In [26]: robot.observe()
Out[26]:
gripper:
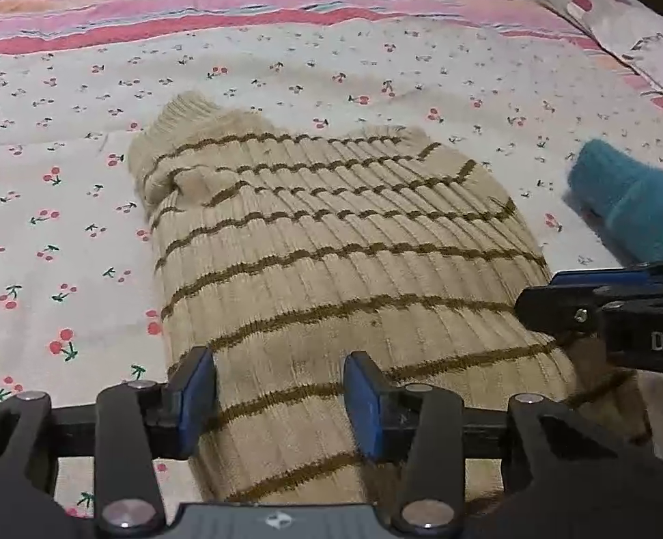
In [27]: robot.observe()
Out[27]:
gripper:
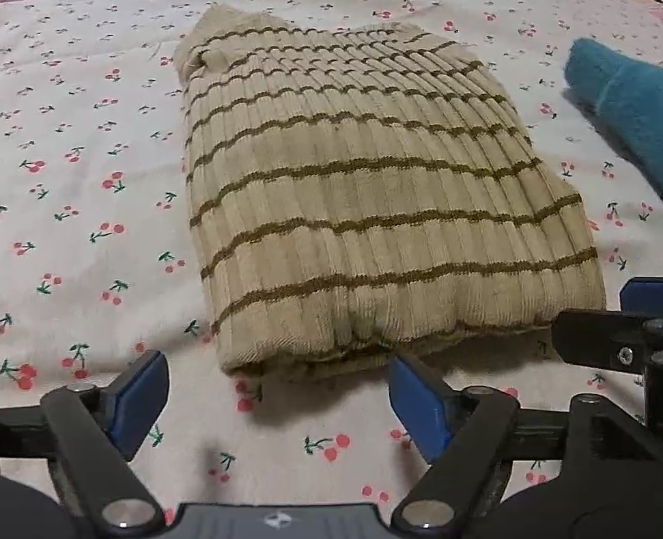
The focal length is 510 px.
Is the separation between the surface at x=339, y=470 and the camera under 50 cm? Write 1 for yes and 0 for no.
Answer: 1
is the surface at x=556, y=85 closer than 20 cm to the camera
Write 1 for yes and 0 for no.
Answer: 0
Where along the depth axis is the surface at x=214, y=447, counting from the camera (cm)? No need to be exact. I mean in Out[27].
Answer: About 20 cm.
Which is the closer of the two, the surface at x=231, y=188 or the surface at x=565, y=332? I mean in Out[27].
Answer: The surface at x=565, y=332.
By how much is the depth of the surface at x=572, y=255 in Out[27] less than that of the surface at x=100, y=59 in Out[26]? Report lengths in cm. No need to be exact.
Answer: 23 cm.
